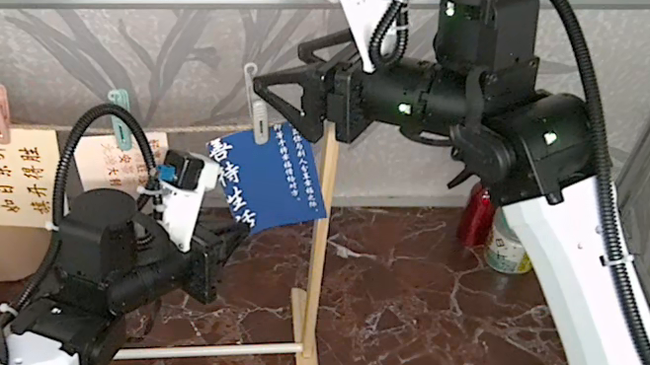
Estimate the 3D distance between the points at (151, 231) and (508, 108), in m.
0.369
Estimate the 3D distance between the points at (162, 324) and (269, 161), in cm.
42.3
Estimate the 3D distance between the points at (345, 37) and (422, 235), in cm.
59.4
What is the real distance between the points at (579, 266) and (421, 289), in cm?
61.4
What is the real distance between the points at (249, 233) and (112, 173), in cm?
16.2
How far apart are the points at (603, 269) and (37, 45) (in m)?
0.825
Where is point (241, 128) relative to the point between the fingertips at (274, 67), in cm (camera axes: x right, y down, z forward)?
-3.0, 5.2, 2.5
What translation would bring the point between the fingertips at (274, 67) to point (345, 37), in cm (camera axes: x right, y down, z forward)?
6.4, -2.3, -1.3
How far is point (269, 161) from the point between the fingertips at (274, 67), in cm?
9.8
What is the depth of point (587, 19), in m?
1.019
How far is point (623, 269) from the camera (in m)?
0.504
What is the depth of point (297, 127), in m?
0.625
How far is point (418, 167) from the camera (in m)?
1.226
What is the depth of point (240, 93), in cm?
110.9
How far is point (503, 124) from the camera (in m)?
0.508
